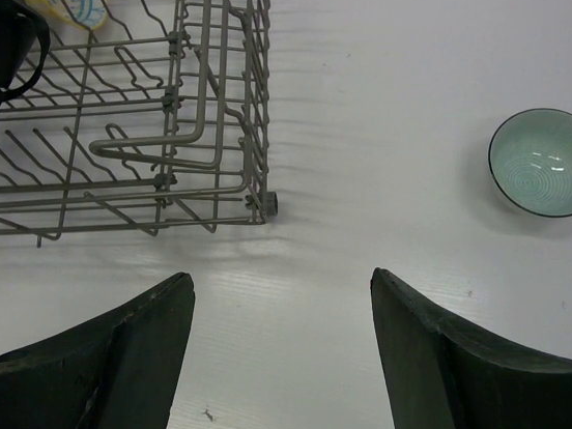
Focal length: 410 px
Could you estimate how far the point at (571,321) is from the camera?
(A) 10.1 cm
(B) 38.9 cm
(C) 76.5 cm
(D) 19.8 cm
B
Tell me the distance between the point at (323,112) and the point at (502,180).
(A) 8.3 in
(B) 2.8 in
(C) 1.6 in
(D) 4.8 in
A
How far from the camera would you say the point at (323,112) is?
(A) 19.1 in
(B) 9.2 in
A
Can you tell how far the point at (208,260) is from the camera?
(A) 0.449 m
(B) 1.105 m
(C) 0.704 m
A
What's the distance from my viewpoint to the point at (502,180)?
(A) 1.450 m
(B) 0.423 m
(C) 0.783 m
B
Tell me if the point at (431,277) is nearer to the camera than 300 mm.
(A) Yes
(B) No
B
